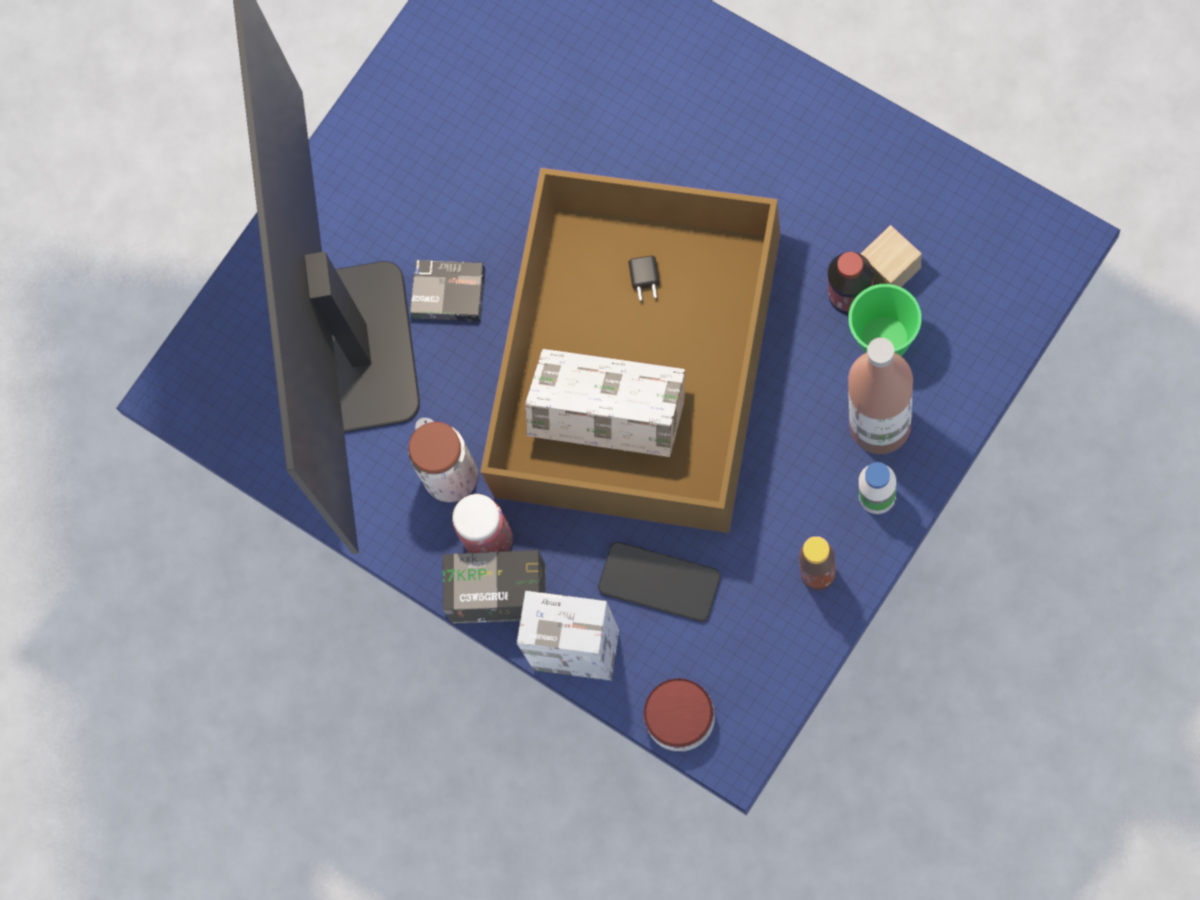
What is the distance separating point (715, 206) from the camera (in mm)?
3352

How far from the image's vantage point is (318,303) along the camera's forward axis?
3.183 meters

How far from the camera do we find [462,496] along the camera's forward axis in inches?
132.06

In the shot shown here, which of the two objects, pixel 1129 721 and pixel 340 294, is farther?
pixel 1129 721

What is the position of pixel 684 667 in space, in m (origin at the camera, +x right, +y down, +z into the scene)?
(0.104, 0.267, 3.281)

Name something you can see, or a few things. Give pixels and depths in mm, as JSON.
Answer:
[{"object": "box", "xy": [605, 402], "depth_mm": 3291}, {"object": "bottle", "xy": [817, 564], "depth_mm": 3188}]

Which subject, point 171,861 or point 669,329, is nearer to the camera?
point 669,329

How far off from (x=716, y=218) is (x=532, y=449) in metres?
0.375

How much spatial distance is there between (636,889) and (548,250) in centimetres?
97.8

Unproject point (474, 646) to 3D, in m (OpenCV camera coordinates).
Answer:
(-0.186, 0.291, 3.961)

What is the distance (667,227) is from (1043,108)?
36.41 inches

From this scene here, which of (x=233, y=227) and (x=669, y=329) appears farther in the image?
(x=233, y=227)

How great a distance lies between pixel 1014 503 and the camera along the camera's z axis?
3.941m

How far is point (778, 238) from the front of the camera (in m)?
3.406

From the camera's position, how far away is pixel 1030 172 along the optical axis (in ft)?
13.384

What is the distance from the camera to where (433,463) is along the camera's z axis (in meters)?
3.239

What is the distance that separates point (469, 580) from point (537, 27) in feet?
2.537

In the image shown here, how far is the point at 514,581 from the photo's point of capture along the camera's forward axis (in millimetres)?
3252
